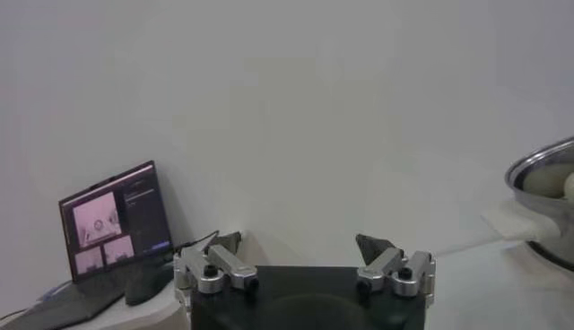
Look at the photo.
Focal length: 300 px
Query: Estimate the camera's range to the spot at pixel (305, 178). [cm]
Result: 70.5 cm or so.
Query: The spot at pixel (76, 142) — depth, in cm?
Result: 84.7 cm, roughly.
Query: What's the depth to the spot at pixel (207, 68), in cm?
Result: Roughly 72.6 cm.
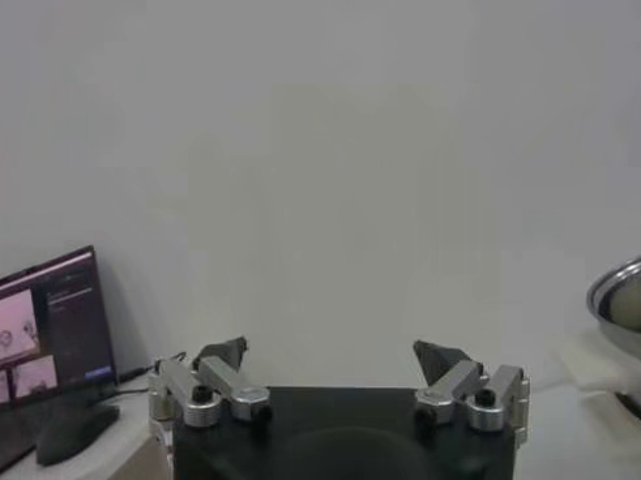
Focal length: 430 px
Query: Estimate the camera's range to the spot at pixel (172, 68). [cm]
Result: 72.2 cm or so.
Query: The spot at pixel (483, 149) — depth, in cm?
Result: 64.5 cm, roughly.
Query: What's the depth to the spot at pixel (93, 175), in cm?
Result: Roughly 76.9 cm.
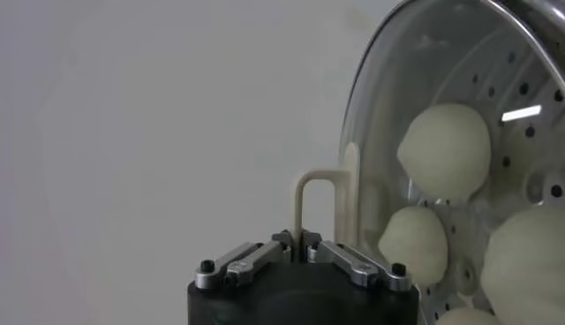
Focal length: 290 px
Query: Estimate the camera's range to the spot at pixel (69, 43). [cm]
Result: 53.3 cm or so.
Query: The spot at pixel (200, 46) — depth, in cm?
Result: 54.2 cm, roughly.
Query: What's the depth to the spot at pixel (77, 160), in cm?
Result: Roughly 53.0 cm.
